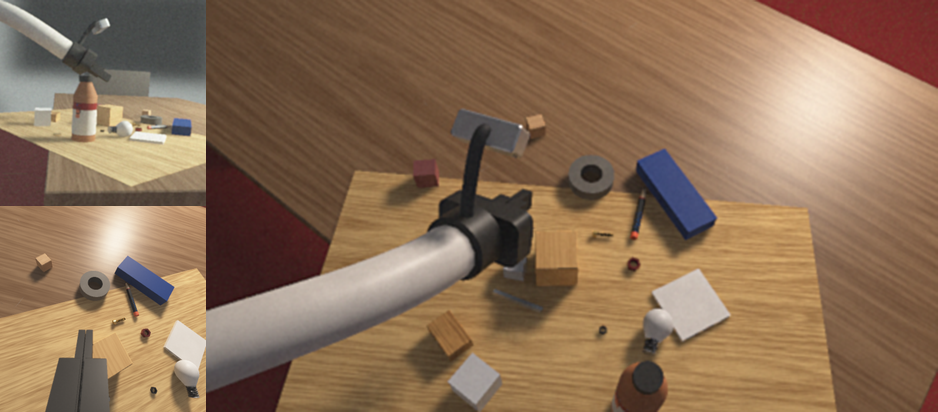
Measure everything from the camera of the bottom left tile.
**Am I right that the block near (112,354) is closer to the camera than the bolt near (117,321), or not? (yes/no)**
yes

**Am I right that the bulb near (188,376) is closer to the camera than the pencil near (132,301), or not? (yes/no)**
yes

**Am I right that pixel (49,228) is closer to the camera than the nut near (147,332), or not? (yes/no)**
no

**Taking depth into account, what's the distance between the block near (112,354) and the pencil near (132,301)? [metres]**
0.135 metres

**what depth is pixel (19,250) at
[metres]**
0.296 metres

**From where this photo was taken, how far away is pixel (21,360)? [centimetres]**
21.9 centimetres

